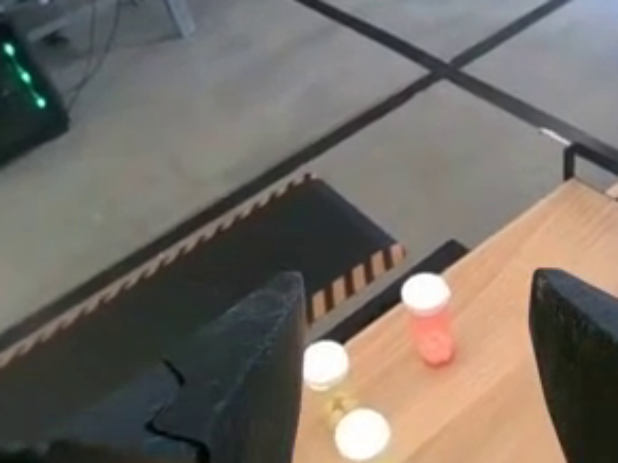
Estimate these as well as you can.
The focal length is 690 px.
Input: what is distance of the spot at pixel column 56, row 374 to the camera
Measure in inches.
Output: around 70.3 in
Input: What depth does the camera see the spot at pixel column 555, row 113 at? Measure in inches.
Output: around 81.1 in
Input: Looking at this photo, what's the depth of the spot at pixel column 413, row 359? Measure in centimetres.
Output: around 44.0 cm
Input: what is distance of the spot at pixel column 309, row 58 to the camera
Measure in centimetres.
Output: around 261.8 cm
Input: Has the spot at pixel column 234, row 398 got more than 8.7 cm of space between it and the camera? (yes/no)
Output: no
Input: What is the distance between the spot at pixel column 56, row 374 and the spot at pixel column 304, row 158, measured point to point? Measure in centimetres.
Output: around 94.8 cm
